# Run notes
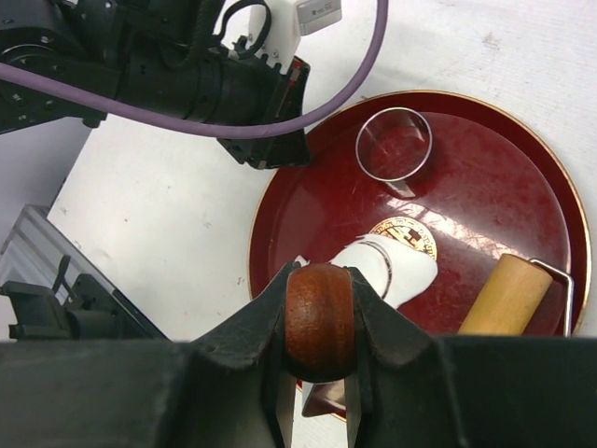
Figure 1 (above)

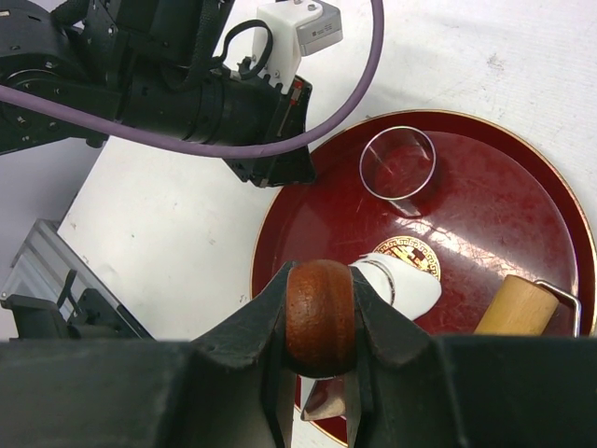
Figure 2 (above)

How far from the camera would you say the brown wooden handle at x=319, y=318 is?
roughly 9.2 cm
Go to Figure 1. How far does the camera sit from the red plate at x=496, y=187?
roughly 33.9 cm
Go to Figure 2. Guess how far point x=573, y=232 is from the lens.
roughly 30.0 cm
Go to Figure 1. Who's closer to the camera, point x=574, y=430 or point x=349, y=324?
point x=574, y=430
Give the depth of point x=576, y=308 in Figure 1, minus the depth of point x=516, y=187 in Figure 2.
-4.4 cm
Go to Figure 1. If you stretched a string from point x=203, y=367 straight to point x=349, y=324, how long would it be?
roughly 5.9 cm
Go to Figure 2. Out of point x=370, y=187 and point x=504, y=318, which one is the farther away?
point x=370, y=187
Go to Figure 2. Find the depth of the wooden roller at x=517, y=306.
roughly 28.1 cm
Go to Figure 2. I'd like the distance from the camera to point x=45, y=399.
roughly 3.2 cm
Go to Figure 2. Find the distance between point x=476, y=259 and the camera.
roughly 33.5 cm
